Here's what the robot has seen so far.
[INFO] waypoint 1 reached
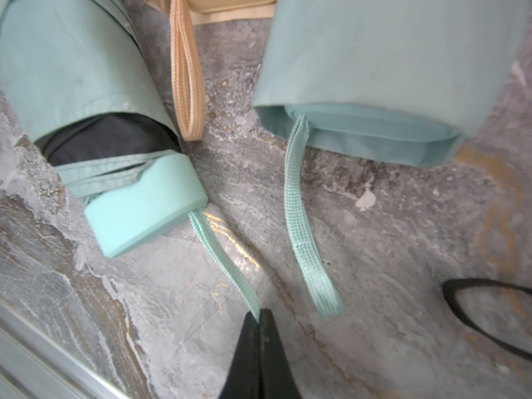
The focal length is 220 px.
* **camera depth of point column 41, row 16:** 8.5 cm
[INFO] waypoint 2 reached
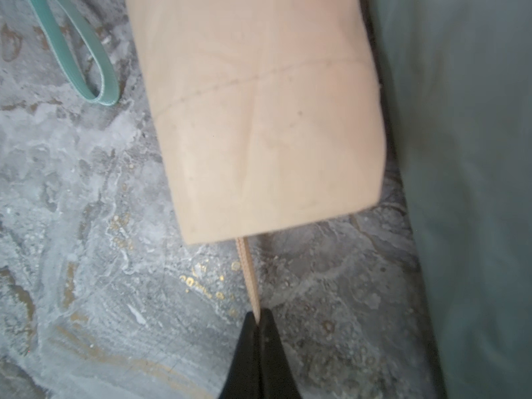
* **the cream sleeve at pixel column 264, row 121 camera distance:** 6.2 cm
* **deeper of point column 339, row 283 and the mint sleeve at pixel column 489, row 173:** Point column 339, row 283
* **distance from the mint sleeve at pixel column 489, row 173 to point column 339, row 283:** 6.0 cm
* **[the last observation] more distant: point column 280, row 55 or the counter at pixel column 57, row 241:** The counter at pixel column 57, row 241
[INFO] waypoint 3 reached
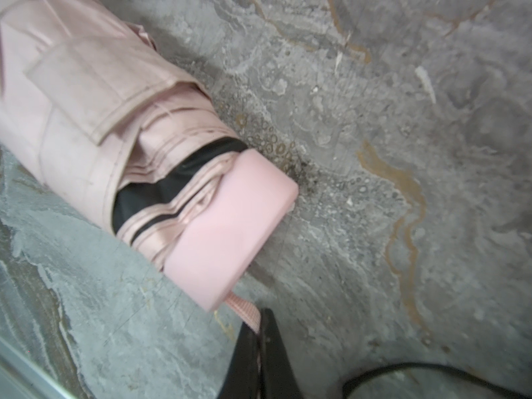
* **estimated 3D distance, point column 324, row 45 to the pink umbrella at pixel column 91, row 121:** 8.8 cm
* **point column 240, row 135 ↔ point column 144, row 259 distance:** 7.5 cm
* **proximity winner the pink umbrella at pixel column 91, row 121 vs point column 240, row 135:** The pink umbrella at pixel column 91, row 121
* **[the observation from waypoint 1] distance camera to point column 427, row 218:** 9.1 cm
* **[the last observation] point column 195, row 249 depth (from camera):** 6.9 cm
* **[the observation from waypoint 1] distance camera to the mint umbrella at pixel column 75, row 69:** 8.5 cm
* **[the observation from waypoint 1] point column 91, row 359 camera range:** 13.2 cm
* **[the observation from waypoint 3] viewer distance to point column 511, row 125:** 7.9 cm
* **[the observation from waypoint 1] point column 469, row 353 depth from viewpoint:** 8.9 cm
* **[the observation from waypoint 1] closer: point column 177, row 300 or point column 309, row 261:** Point column 309, row 261
